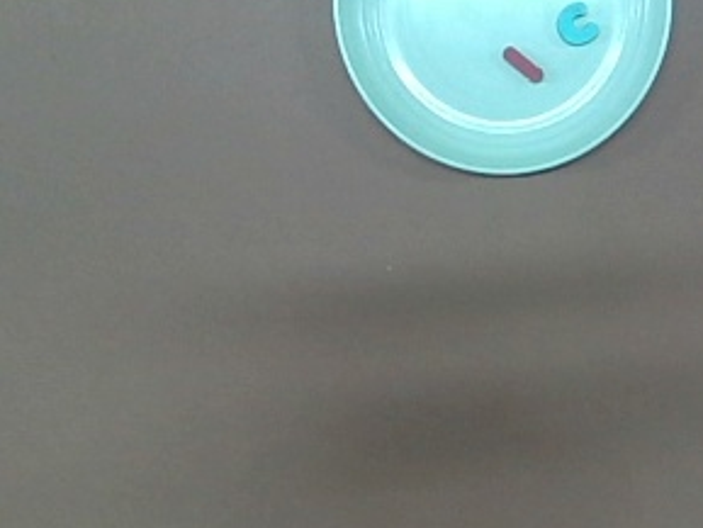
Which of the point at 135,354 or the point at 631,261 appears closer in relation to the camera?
the point at 631,261

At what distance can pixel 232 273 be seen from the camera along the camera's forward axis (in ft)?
2.048

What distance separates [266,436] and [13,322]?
0.586 ft

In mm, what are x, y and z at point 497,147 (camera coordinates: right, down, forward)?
(89, -71, 570)

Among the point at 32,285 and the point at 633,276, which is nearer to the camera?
the point at 633,276

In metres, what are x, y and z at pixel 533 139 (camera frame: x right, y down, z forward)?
(0.111, -0.076, 0.566)

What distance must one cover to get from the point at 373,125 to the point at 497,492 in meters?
0.257

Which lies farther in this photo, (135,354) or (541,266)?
(135,354)

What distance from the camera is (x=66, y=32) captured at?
608 mm

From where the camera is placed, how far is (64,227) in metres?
0.635

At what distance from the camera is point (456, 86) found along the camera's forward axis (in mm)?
571

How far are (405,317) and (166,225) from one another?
0.162 m

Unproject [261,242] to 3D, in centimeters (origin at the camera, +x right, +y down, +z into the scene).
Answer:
(-5.5, -1.4, 61.7)

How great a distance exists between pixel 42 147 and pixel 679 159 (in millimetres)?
399

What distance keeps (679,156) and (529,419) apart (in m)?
0.197

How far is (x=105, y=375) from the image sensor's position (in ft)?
2.141

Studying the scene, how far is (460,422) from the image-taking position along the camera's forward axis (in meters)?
0.622

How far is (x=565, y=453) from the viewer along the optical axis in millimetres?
616

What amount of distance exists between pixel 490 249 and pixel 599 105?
0.372 feet

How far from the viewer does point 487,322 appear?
1.985 ft

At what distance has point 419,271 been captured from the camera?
605 millimetres
